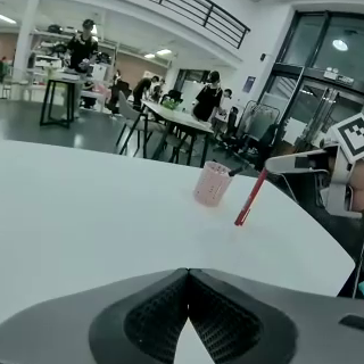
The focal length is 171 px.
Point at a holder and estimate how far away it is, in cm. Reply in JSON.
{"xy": [212, 184], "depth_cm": 44.8}
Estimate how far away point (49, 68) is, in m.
1.787
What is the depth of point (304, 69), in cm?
304.9
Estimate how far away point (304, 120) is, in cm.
318.2
